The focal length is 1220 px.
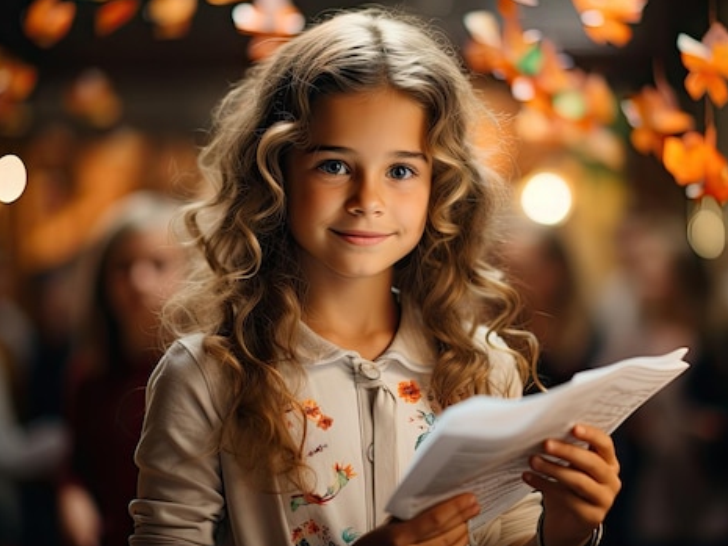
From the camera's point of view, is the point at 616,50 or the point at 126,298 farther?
the point at 616,50

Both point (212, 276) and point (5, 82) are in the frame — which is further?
point (5, 82)

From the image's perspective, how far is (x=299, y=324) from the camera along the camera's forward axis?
4.79 ft

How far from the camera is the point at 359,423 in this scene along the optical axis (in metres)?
1.43

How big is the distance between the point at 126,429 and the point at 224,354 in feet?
3.65

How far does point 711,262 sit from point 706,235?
1.03ft

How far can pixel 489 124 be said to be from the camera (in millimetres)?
1695

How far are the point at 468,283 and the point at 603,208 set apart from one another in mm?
4940

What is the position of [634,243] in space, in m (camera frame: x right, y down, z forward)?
(1.04, -0.11, 4.68)

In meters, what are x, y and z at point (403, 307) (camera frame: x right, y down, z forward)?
(0.05, 0.04, 1.55)

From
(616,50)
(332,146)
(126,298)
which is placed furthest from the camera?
(616,50)

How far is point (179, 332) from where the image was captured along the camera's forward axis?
1545 mm

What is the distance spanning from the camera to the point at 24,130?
19.3 ft

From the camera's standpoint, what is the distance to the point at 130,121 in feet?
19.7

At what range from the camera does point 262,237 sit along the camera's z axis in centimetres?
149

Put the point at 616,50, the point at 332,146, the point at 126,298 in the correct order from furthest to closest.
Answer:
the point at 616,50
the point at 126,298
the point at 332,146

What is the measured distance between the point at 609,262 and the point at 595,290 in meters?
0.42

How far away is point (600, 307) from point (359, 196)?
374 cm

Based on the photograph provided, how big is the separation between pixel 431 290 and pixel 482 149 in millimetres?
209

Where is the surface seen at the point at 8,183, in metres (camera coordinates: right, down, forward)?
(-1.67, -0.42, 5.78)

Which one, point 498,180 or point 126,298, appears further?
point 126,298

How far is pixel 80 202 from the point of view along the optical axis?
19.9 feet

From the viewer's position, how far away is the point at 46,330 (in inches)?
187
